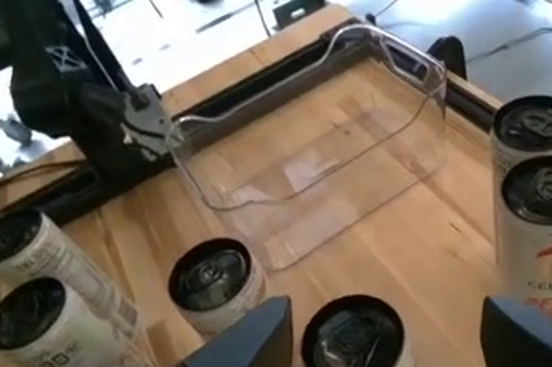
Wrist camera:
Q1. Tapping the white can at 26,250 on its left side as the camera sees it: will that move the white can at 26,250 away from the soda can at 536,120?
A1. No.

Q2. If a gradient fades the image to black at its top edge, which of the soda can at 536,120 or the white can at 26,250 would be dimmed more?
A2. The soda can.

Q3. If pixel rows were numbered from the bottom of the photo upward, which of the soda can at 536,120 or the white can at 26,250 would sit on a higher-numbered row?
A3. The soda can.

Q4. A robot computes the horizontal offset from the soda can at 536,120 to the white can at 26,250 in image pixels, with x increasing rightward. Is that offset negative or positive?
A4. Negative.

